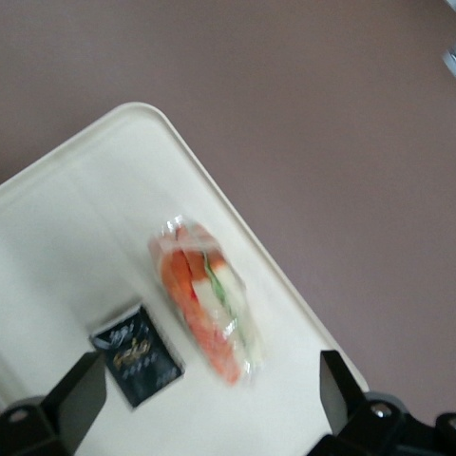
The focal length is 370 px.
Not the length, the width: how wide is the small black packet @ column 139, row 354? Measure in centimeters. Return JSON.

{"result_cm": 5.0}

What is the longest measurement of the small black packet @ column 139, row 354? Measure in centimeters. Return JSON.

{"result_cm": 7.2}

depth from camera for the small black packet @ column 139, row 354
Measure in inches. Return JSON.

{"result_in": 12.2}

